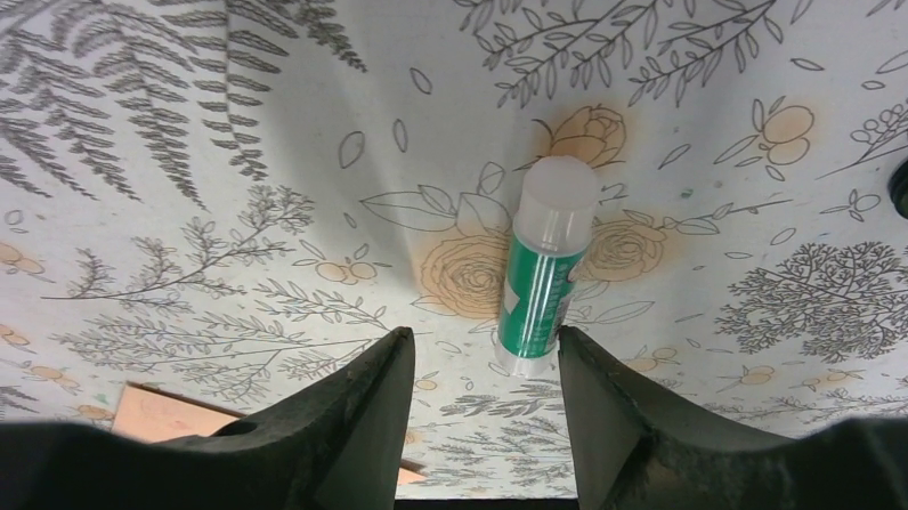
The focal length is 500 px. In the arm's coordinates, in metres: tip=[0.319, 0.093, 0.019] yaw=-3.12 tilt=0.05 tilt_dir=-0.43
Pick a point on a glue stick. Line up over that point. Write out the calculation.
Glue stick: at (559, 196)
Where the gripper would land: (488, 293)
Error right in the picture ~ 0.017 m
Error up in the picture ~ 0.051 m
Picture right, in the arm's axes = (cos(yaw), sin(yaw)) = (cos(-3.12), sin(-3.12)) = (-1.000, -0.022)
Picture up, in the arm's axes = (-sin(yaw), cos(yaw)) = (0.022, -1.000)
Move = error right * picture right + error up * picture up = 0.017 * (-1.000, -0.022) + 0.051 * (0.022, -1.000) = (-0.016, -0.051) m
Target = tip + move = (0.319, 0.093) + (-0.016, -0.051) = (0.303, 0.042) m
Distance to move = sqrt((-0.016)**2 + (-0.051)**2) = 0.053 m
Lined up before the move (within 0.02 m)? 0.053 >= 0.02, so no
